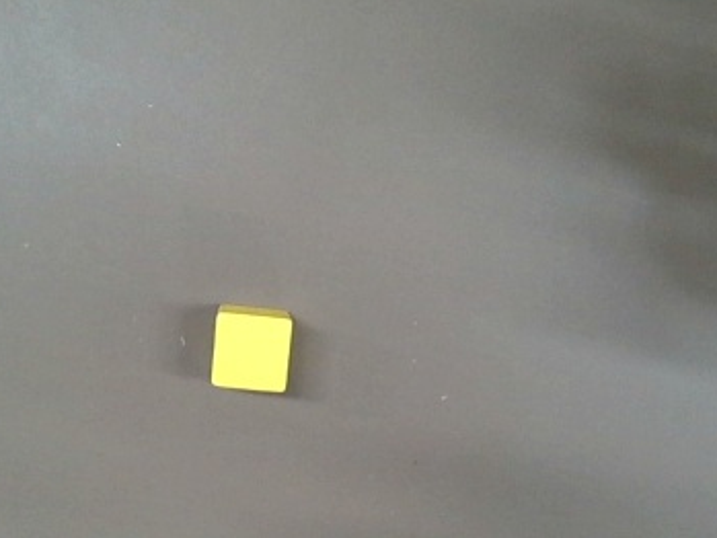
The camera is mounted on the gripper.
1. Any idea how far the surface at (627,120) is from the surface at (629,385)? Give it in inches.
About 7.4 inches apart.
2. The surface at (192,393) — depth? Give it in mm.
561 millimetres.
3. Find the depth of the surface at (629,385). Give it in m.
Around 0.596 metres.
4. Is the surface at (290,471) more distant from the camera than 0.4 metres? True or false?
true
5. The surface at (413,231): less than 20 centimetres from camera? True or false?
false
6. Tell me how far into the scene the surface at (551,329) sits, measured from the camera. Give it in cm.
It's roughly 58.7 centimetres from the lens.
